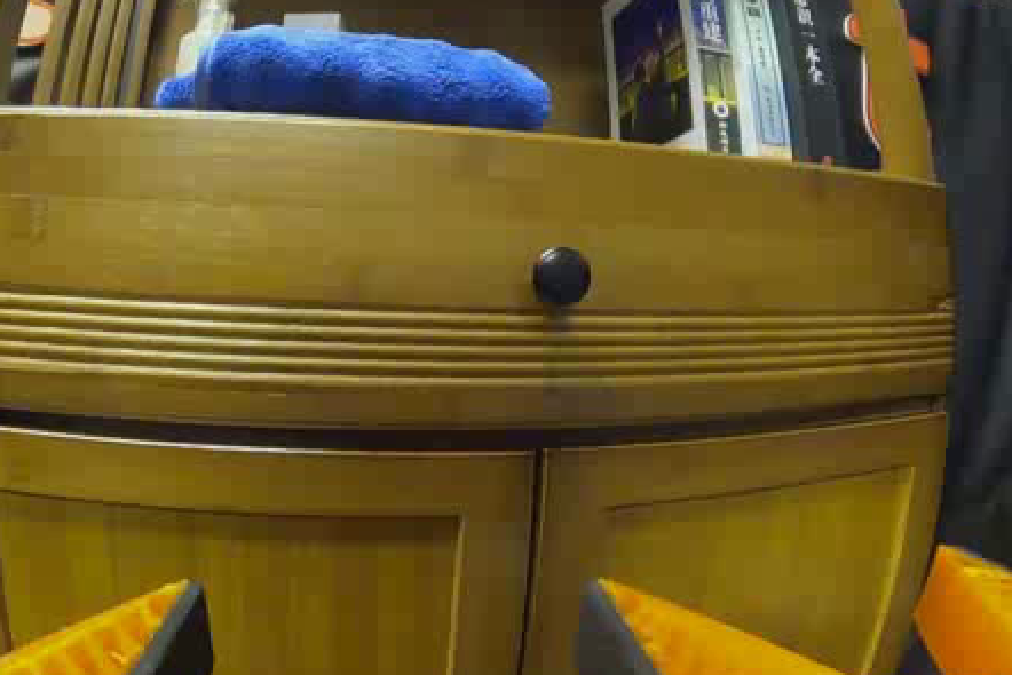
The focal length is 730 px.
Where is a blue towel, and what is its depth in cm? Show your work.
Pixel: (356, 76)
Edge pixels: (197, 65), (545, 87)
Apparent size = sqrt((545 - 197)**2 + (87 - 65)**2) = 349 px
Actual size ~ 16.7 cm
Depth = focal length * actual size / apparent size = 730 * 16.7 / 349 = 34.9 cm
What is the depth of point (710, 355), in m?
0.301
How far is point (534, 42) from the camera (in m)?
0.707
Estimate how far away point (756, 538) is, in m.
0.304
